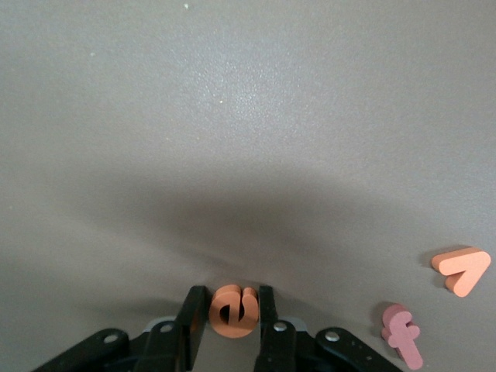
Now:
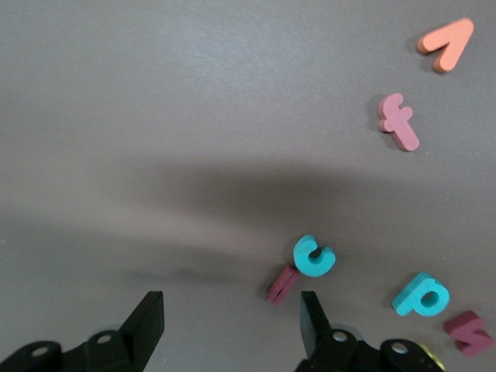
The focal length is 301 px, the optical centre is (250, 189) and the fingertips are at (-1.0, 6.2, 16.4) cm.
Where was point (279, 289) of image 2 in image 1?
out of view
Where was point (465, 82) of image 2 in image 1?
[475, 304]
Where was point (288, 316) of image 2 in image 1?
out of view
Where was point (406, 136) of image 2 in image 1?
[410, 354]
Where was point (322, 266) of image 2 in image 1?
out of view
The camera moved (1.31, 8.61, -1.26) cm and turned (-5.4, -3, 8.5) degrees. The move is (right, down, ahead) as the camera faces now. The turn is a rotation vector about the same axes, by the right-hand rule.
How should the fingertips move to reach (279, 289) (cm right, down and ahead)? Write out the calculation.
Same point in image 1: out of view, so can't triangulate
Estimated depth ≈ 19.0 cm
Right of the camera = (x - centre x) · depth / focal length = (279 - 250) · 19.0 / 301 = 1.8 cm
Down from the camera = (y - centre y) · depth / focal length = (289 - 189) · 19.0 / 301 = 6.3 cm
From the fingertips = (right, down, depth) - fingertips = (1.8, 6.3, 19.0) - (-1.0, 6.2, 16.4) = (2.8, 0.1, 2.6) cm
Between the fingers? no
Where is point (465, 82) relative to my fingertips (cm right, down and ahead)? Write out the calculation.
Same point in image 1: (475, 304)
Lens distortion: small
Without the rotation = (475, 304) rotated by (5.4, 3, -8.5) degrees = (507, 241)
Parallax in y = 241 - 82 = 159 px
Pixels from centre = 241 - 189 = 52 px
Depth = (focal length · move down - pixels from centre · move ahead) / parallax = (301 · 8.61 - 52 · (-1.26)) / 159 = (2591.61 - (-65.52)) / 159 = 2657.13 / 159 = 16.7 cm
Right of the camera ≈ 12.1 cm
Down from the camera ≈ -6.0 cm
From the fingertips = (right, down, depth) - fingertips = (12.1, -6.0, 16.7) - (-1.0, 6.2, 16.4) = (13.1, -12.2, 0.3) cm
Between the fingers? no
